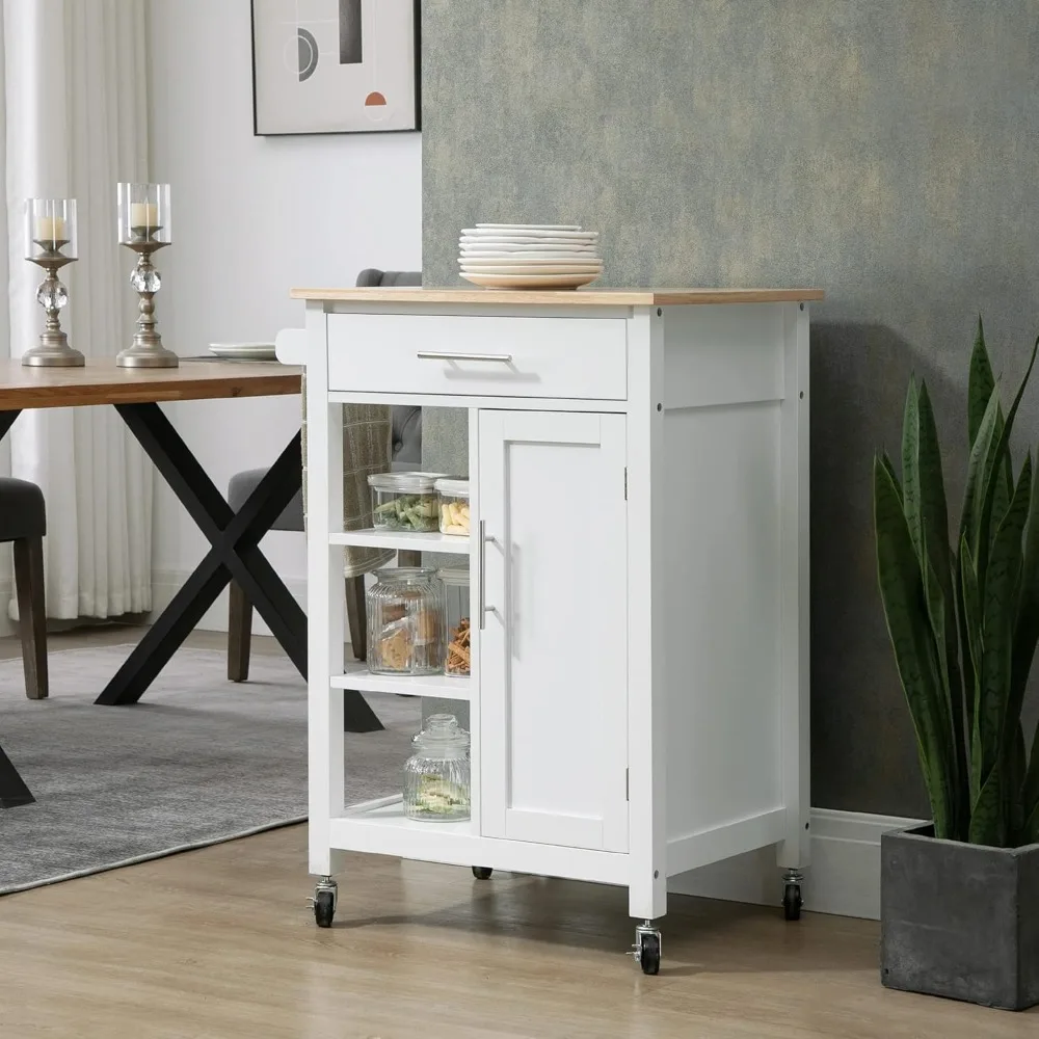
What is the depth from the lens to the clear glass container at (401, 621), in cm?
477.0
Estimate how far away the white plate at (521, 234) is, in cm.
452.5
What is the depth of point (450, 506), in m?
4.641
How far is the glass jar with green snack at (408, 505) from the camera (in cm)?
472.8
